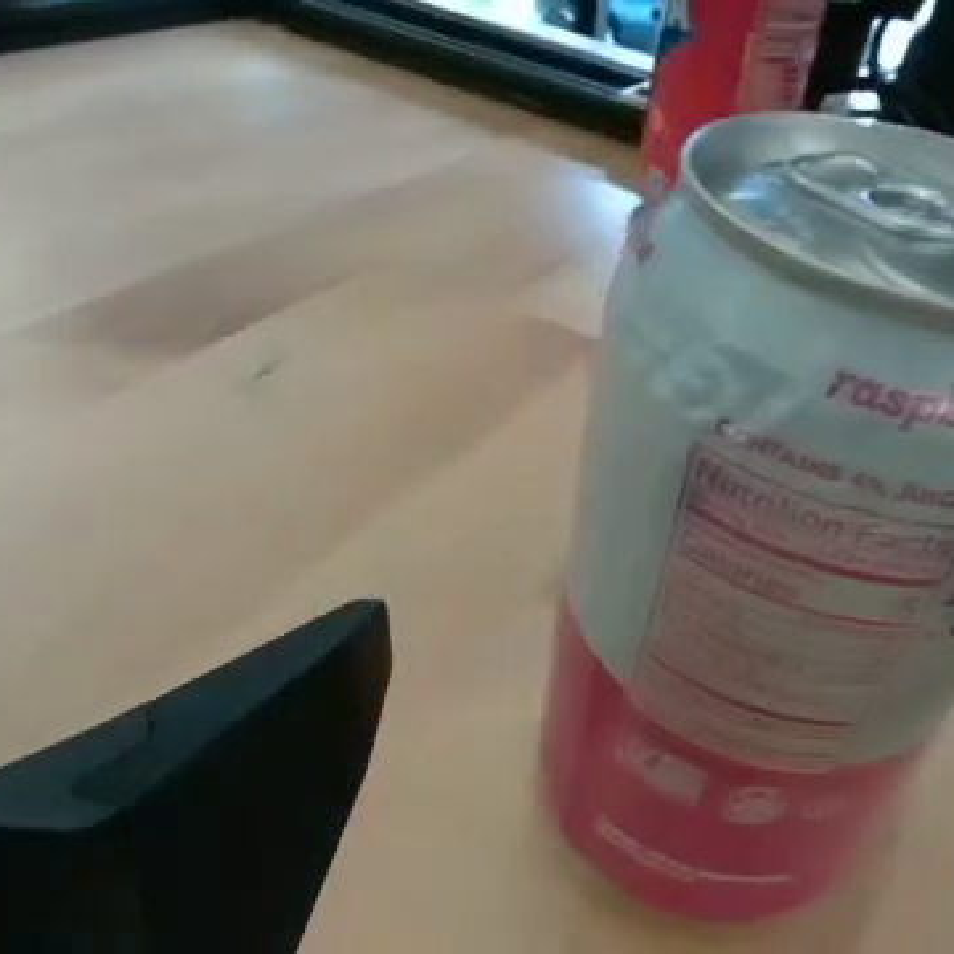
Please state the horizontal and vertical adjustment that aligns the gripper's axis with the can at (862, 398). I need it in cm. 1.5 centimeters to the right, 3.4 centimeters up
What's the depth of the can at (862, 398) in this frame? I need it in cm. 8.5 centimeters
